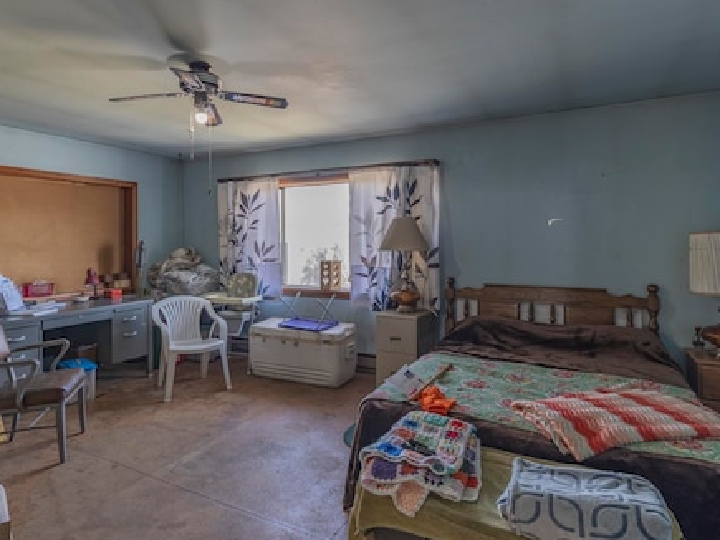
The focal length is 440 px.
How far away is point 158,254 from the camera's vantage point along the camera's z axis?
5273 mm

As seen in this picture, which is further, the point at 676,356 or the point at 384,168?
the point at 384,168

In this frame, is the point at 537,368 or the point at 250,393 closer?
the point at 537,368

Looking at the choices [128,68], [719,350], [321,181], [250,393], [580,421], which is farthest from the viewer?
[321,181]

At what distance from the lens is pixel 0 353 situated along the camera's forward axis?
287 cm

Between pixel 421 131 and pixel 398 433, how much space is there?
121 inches

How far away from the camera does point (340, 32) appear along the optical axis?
215cm

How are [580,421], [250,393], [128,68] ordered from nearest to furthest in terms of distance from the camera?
[580,421] → [128,68] → [250,393]

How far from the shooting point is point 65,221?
4.41 m

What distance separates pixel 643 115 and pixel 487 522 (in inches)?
128

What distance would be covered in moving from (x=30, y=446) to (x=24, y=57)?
2.45 meters

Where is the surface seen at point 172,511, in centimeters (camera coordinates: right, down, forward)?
(-95, 120, 227)

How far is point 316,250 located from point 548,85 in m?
2.75

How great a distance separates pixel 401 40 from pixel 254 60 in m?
0.84

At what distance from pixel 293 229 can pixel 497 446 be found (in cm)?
349

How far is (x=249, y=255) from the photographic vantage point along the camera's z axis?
4985mm

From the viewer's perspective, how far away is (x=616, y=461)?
1.81 metres

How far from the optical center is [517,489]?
151 cm

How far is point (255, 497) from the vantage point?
2399mm

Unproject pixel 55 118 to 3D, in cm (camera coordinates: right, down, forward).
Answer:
(-258, -128, 352)

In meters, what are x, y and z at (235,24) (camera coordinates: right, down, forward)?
(-0.60, -1.18, 2.01)

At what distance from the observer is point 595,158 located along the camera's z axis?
3.57 m

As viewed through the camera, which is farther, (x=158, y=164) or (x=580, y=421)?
(x=158, y=164)
